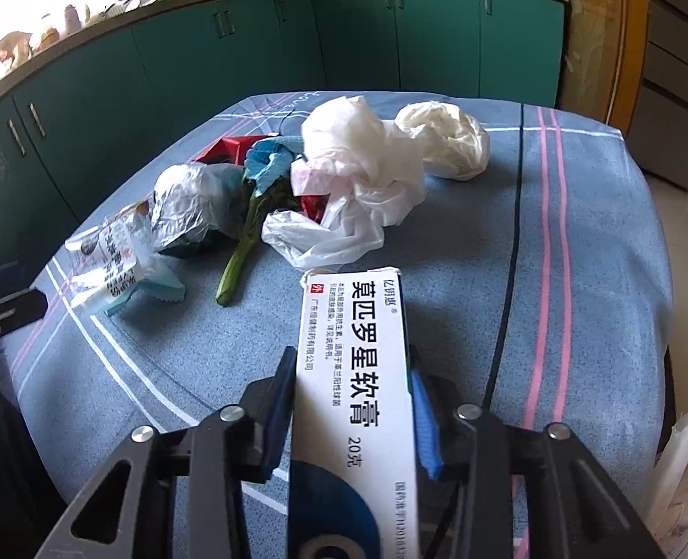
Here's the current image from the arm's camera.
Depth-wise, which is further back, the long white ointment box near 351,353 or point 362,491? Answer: The long white ointment box near 351,353.
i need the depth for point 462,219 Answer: 179 millimeters.
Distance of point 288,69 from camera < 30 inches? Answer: No.
